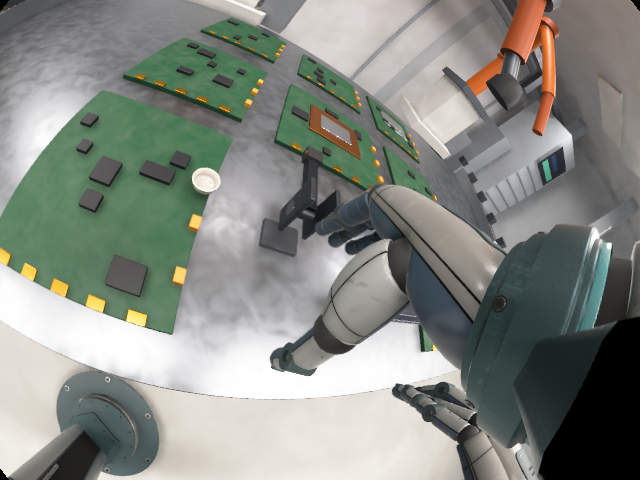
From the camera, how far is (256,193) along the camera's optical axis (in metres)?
0.56

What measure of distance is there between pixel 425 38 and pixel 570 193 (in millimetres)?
3277

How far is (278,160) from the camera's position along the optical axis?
66.5 centimetres

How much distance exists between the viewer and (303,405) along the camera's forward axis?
117.5cm

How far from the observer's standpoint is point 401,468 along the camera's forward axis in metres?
1.26

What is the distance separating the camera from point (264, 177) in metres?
0.60

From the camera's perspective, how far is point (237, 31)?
91.3 cm

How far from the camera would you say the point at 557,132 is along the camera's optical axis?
171.2cm

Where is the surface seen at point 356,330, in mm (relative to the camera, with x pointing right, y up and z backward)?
(14, -36, -89)

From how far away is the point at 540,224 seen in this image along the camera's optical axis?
2684 mm

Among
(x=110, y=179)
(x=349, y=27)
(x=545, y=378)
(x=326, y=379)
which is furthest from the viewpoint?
(x=349, y=27)

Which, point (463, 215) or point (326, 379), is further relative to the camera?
point (463, 215)

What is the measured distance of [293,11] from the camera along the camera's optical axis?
1144 mm

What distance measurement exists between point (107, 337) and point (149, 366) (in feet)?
0.28

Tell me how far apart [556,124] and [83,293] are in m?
4.12

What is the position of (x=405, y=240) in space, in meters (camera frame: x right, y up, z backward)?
(0.031, 0.000, -0.083)

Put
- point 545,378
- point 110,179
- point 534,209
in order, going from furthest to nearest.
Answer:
1. point 534,209
2. point 110,179
3. point 545,378

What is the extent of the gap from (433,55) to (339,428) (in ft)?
12.94

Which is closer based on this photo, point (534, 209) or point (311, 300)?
point (311, 300)

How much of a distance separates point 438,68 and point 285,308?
3424 mm

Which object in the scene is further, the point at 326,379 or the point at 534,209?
the point at 534,209

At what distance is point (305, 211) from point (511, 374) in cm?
43.1

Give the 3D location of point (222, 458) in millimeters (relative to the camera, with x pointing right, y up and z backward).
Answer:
(-498, -1115, -767)
